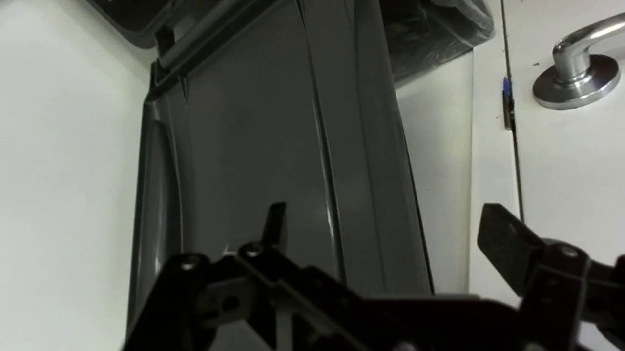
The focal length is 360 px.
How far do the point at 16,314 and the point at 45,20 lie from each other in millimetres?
515

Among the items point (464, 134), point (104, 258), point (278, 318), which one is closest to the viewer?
point (278, 318)

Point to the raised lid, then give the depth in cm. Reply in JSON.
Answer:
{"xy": [268, 146], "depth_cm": 43.5}

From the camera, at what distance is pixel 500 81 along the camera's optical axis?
549 millimetres

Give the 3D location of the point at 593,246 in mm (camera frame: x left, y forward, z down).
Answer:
(-253, 327, 63)

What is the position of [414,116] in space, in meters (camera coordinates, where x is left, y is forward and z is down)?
(-0.178, 0.643, -0.109)

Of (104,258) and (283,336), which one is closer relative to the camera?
(283,336)

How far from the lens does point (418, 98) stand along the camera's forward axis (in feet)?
2.21

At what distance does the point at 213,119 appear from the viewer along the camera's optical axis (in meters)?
0.52

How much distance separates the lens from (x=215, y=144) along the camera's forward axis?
516 mm

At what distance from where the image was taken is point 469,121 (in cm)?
54.2

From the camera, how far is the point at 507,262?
0.14 meters

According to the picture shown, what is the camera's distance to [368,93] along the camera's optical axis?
322 millimetres

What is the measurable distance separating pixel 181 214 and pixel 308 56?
13.22 inches

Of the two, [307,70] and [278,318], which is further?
[307,70]

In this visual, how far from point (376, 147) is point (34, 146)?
61.4 cm

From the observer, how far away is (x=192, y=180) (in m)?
0.56

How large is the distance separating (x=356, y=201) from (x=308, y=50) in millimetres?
188
